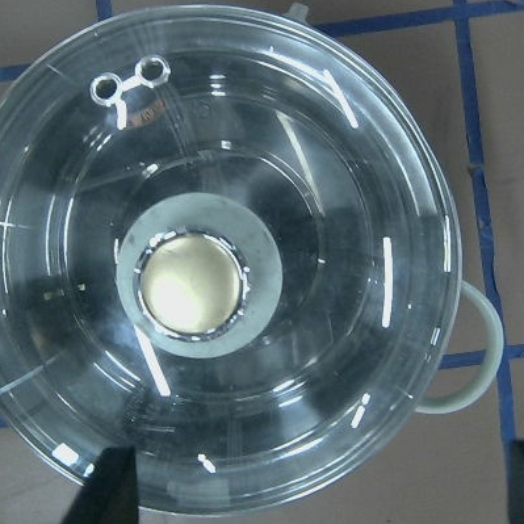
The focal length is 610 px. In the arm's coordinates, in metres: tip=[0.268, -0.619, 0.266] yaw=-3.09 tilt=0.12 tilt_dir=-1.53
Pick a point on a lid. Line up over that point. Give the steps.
Lid: at (205, 240)
Where the gripper would land: (294, 334)
Gap right in the picture ≈ -0.036 m
Gap up in the picture ≈ 0.057 m
Picture right, in the arm's axes = (cos(yaw), sin(yaw)) = (cos(-3.09), sin(-3.09)) = (-0.999, -0.052)
Picture up, in the arm's axes = (-sin(yaw), cos(yaw)) = (0.052, -0.999)
Move = gap right · picture right + gap up · picture up = -0.036 · (-0.999, -0.052) + 0.057 · (0.052, -0.999) = (0.039, -0.055) m
Target = tip + move = (0.268, -0.619) + (0.039, -0.055) = (0.307, -0.674) m
Distance to move = √(0.039² + (-0.055)²) = 0.067 m
Already lined up (within 0.02 m)? 0.067 ≥ 0.02, so no
